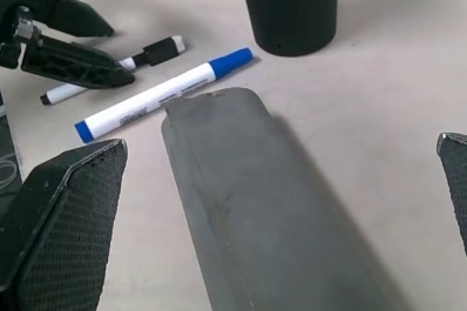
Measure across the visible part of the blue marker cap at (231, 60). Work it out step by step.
Physical size ≈ 3.0 cm
Opposite edges: (214, 70), (251, 51)
Size in the image = √((251 - 214)² + (70 - 51)²) = 42 px
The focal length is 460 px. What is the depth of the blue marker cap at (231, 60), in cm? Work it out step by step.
Depth = focal length × physical size / size in the image = 460 × 3.0 / 42 = 32.9 cm
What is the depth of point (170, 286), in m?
0.21
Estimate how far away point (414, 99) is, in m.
0.27
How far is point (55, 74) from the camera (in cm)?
31.1
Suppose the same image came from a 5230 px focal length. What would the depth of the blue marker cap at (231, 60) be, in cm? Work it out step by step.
Depth = focal length × physical size / size in the image = 5230 × 3.0 / 42 = 373.6 cm
